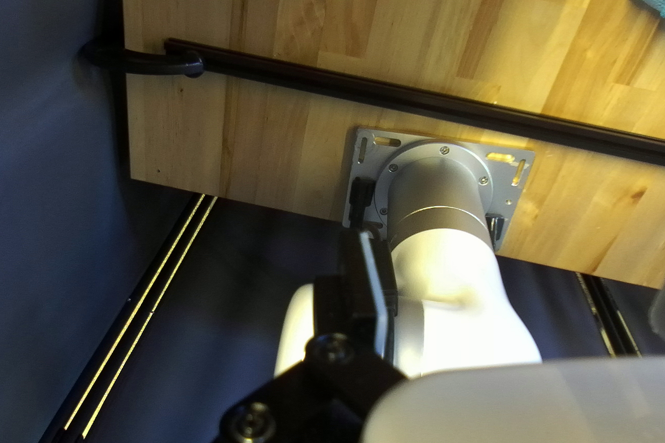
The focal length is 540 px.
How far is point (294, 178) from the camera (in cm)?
60.7
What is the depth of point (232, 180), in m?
0.621
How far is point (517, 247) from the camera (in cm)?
61.7
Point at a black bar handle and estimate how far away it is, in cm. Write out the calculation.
Position in the image: (107, 56)
Edge pixels: (80, 50), (204, 68)
Apparent size = √((204 - 80)² + (68 - 50)²) = 125 px
True size ≈ 12.0 cm
Depth = focal length · true size / apparent size = 540 · 12.0 / 125 = 51.8 cm
